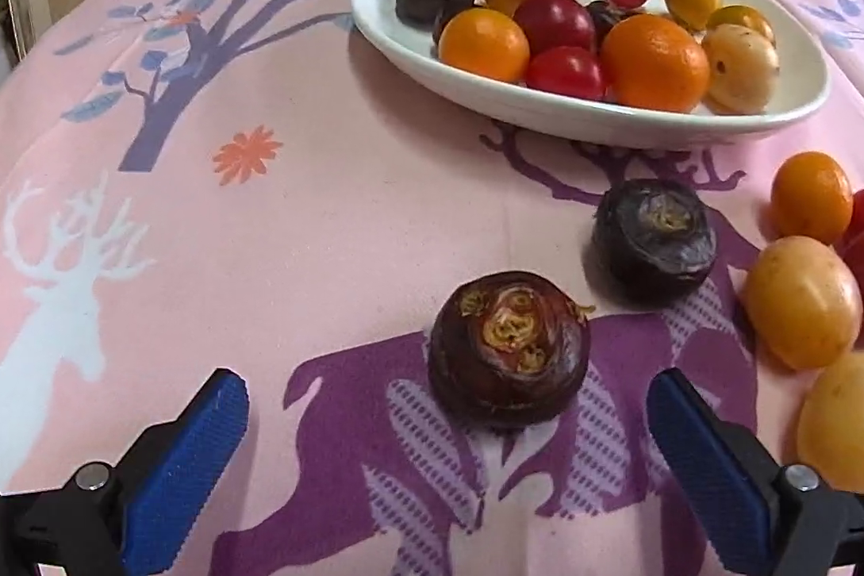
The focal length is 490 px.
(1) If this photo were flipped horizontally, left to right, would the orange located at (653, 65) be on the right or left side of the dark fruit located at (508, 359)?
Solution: left
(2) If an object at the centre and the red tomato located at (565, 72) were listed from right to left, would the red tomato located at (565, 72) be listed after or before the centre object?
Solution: before
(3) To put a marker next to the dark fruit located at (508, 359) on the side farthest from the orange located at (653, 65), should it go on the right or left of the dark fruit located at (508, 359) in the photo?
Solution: left
